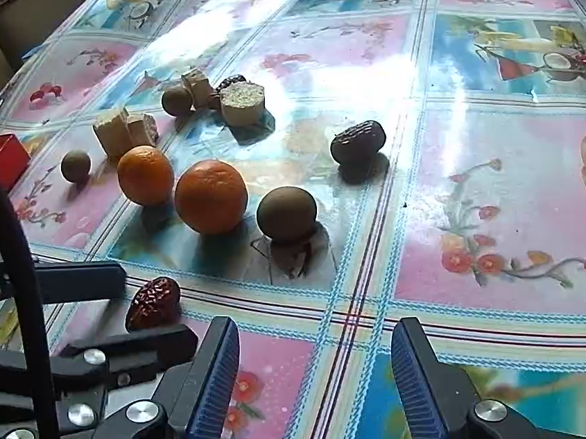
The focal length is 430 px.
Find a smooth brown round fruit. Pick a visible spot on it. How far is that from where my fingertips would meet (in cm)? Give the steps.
Where the fingertips would meet: at (312, 340), depth ≈ 12.9 cm
Smooth brown round fruit: at (288, 209), depth ≈ 18.3 cm
Forward = object depth - fingertip depth = 18.3 - 12.9 = 5.4 cm
Right of the fingertips ≈ -1.0 cm
Down from the fingertips ≈ -4.2 cm
Total distance = √(forward² + right² + down²) = √(5.4² + (-1.0)² + (-4.2)²) = 6.9 cm
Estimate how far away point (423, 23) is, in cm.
31.3
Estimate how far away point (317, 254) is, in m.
0.18
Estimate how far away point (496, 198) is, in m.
0.18
